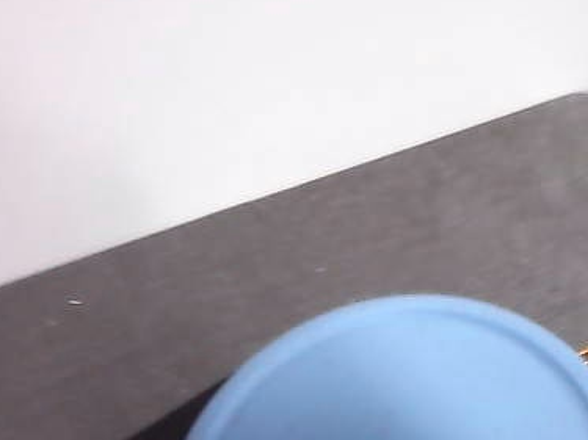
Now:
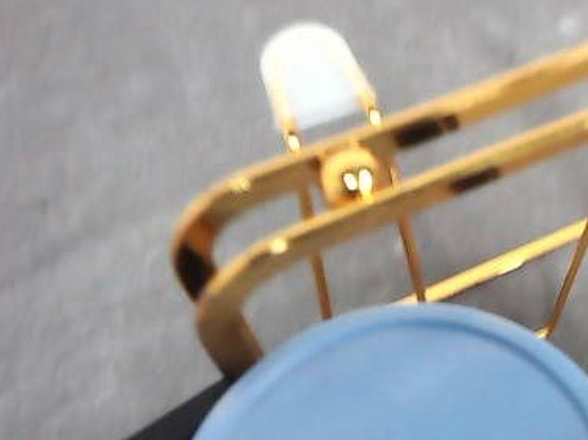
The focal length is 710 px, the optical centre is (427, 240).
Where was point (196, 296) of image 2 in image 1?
moved
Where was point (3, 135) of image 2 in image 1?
out of view
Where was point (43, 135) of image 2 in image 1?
out of view
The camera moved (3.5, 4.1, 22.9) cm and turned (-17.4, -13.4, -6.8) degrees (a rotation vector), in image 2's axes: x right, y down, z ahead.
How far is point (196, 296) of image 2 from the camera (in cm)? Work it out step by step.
Same point in image 1: it moved, so can't triangulate
Estimated depth ≈ 10.7 cm
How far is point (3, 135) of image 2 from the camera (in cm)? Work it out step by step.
Same point in image 1: out of view, so can't triangulate
Estimated depth ≈ 34.3 cm
